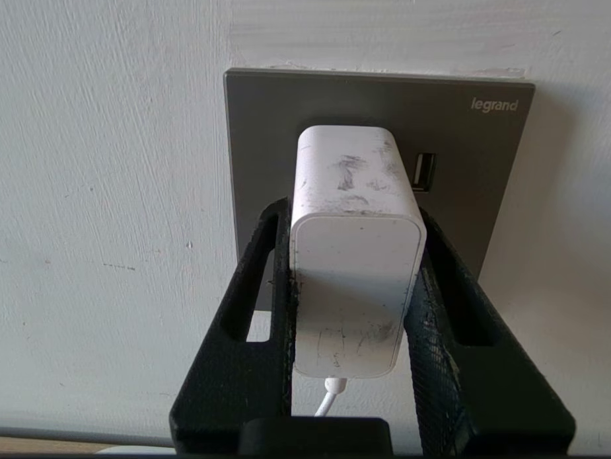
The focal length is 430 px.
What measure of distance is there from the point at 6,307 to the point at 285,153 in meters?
0.146

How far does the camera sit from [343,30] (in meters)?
0.129

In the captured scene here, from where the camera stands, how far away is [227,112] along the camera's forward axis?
13.2 centimetres

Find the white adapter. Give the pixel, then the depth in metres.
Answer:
[357,253], 0.096 metres

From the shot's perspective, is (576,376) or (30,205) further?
(576,376)

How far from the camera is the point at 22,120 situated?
0.145 meters

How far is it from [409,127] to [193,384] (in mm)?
97

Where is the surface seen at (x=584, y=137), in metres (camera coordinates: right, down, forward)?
(0.092, -0.030, 0.143)

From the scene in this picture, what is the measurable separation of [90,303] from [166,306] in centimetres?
3.3

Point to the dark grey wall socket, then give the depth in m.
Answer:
(380,108), 0.130 m

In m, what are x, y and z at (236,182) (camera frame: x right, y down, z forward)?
(-0.023, -0.015, 0.141)

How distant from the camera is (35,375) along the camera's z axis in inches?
8.24

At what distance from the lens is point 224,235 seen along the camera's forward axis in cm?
16.5

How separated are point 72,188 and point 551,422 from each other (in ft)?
0.523

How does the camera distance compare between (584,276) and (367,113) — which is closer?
(367,113)

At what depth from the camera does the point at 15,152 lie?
15.1 cm

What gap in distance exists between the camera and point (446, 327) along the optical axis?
0.081 meters

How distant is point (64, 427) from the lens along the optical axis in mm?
228

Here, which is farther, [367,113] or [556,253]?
[556,253]
